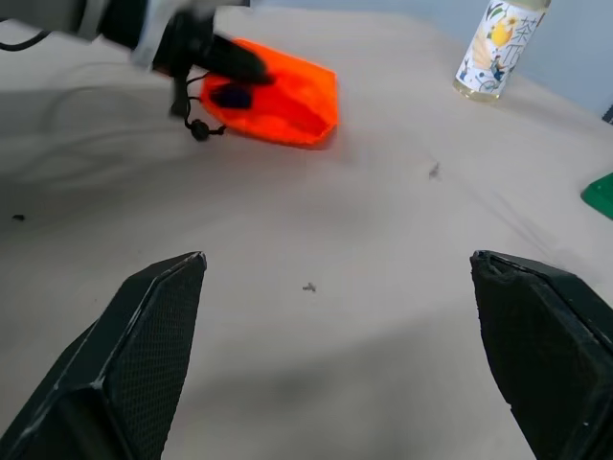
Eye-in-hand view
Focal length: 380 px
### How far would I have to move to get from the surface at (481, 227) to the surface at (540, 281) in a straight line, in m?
My estimate is 0.276 meters.

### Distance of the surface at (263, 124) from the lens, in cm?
Depth: 35.3 centimeters.

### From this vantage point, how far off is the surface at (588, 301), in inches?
2.6 inches, roughly.

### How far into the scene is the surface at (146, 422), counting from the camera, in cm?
6.4 centimeters or so.

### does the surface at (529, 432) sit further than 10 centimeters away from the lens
No

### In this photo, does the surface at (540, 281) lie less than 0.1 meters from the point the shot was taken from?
Yes

